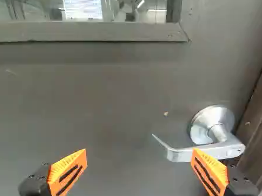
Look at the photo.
**How much more remote from the camera is the spot at pixel 224,118 than the spot at pixel 124,32?
(A) 4 cm
(B) 6 cm**
(B) 6 cm

**Which one is farther, camera-wise: the dark door seen at 89,101 or the spot at pixel 123,25?
(A) the spot at pixel 123,25
(B) the dark door seen at 89,101**
(B) the dark door seen at 89,101

**I'd like to know the distance between the spot at pixel 123,25 and the dark door seen at 89,101.
(A) 37 cm
(B) 11 cm
(C) 20 cm
(D) 67 cm**
(B) 11 cm

**Give me the depth of the spot at pixel 129,8.
(A) 19 cm
(B) 27 cm
(C) 38 cm**
(A) 19 cm

**I'd like the distance from the camera to the spot at pixel 233,138.
(A) 14 cm
(B) 21 cm**
(B) 21 cm

**How far is the spot at pixel 72,116 from where the picture was taken?
(A) 15 cm
(B) 23 cm**
(B) 23 cm

**Depth of the spot at pixel 38,76 from the viewer?
(A) 20 cm
(B) 10 cm**
(A) 20 cm

